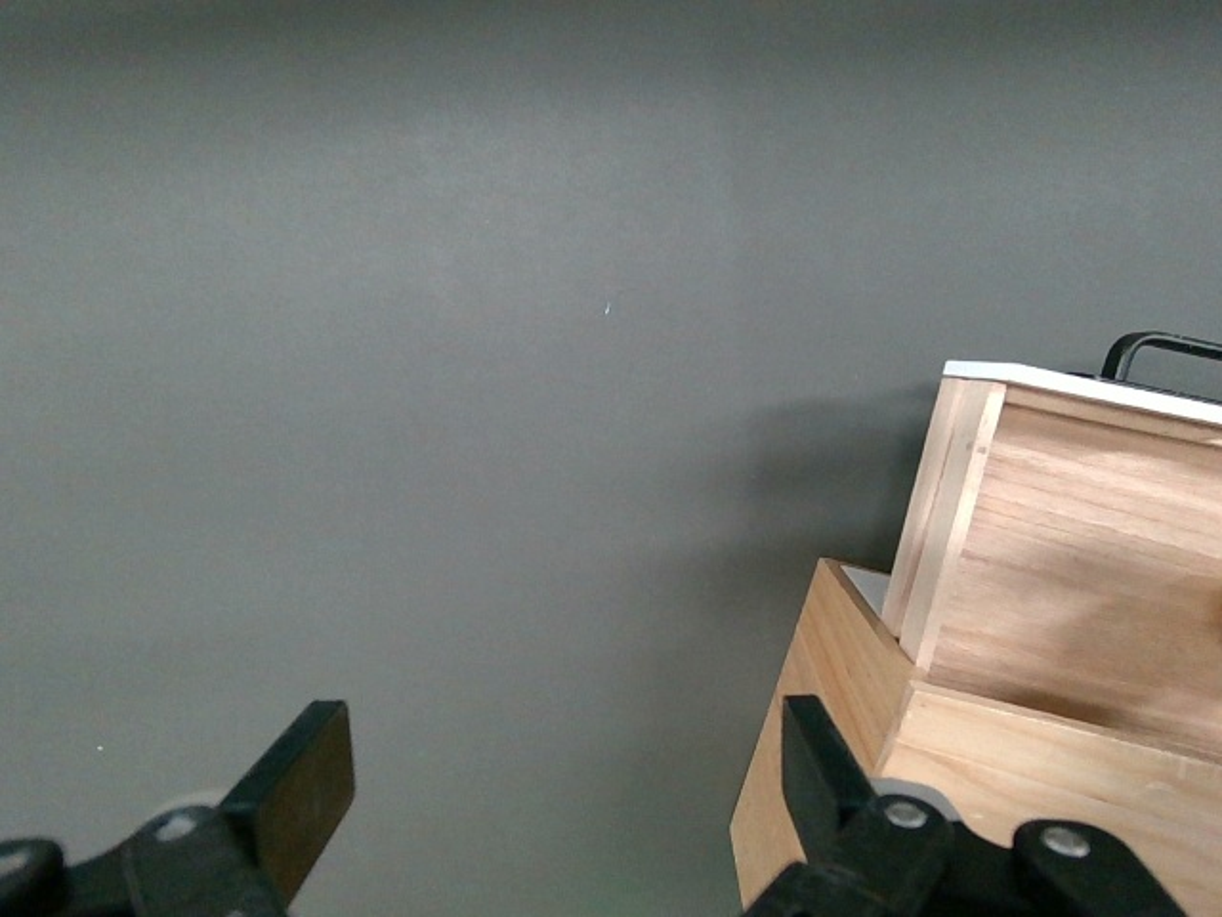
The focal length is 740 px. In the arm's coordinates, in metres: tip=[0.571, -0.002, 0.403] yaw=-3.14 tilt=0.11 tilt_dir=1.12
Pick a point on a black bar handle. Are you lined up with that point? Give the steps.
Black bar handle: pixel (1127, 344)
Going straight down, the gripper lands at: (629, 447)
Gap right in the image ≈ 0.277 m
Gap up in the image ≈ 0.078 m
Image right, in the arm's axes = (cos(yaw), sin(yaw)) = (cos(-3.14), sin(-3.14)) = (-1.000, -0.002)
Image up, in the arm's axes = (-sin(yaw), cos(yaw)) = (0.002, -1.000)
Move = gap right · image right + gap up · image up = 0.277 · (-1.000, -0.002) + 0.078 · (0.002, -1.000) = (-0.277, -0.079) m
Target = tip + move = (0.571, -0.002) + (-0.277, -0.079) = (0.294, -0.081) m
Length of the move = √((-0.277)² + (-0.079)²) = 0.288 m
Lined up (within 0.02 m)? 0.288 ≥ 0.02, so no
